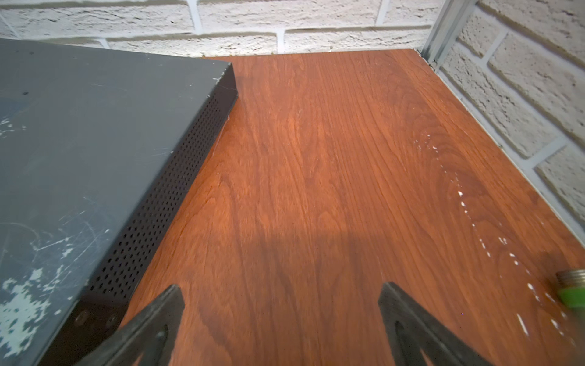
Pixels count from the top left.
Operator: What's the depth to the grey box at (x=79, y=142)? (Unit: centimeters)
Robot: It's about 17.2 cm away.
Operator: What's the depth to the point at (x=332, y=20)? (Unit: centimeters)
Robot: It's about 37.2 cm away.
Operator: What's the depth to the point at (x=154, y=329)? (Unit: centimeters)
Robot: It's about 7.2 cm away.
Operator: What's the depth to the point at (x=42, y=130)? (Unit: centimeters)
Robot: It's about 18.0 cm away.
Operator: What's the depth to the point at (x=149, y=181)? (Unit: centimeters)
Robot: It's about 15.1 cm away.
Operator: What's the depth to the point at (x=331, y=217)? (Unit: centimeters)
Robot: It's about 18.3 cm away.
